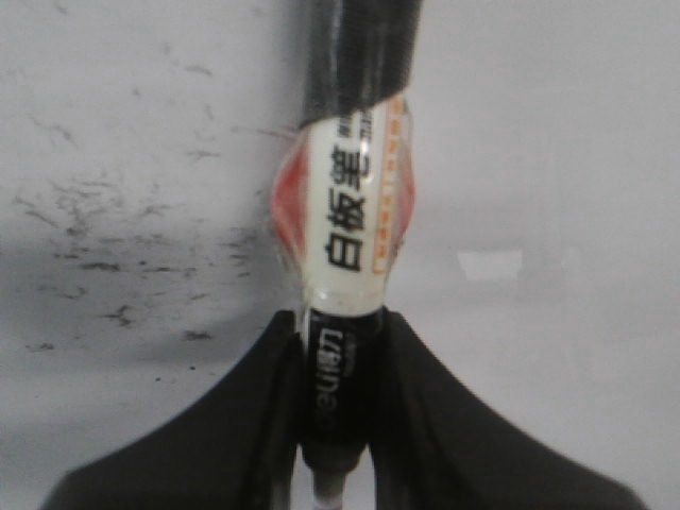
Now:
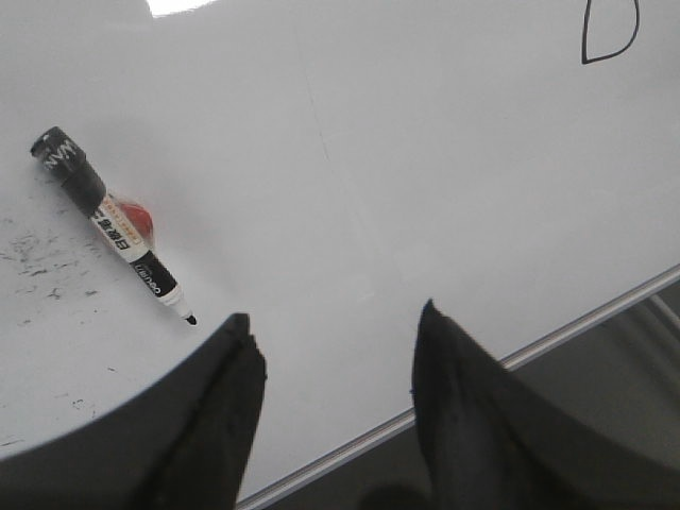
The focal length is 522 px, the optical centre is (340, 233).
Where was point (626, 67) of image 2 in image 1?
out of view
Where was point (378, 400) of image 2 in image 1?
out of view
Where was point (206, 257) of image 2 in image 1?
[454, 343]
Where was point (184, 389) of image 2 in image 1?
on the gripper
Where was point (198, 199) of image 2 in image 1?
[513, 228]
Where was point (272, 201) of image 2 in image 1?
[659, 283]
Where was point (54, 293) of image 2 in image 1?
[121, 315]
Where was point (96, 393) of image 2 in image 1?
hidden
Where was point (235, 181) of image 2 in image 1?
[618, 216]
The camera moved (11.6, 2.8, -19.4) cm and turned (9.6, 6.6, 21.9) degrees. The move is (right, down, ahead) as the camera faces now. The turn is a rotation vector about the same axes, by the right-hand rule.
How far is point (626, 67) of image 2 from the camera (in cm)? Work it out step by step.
Same point in image 1: out of view, so can't triangulate
Depth ≈ 39.0 cm
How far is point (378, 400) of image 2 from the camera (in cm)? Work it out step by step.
Same point in image 1: out of view, so can't triangulate
Depth ≈ 42.3 cm
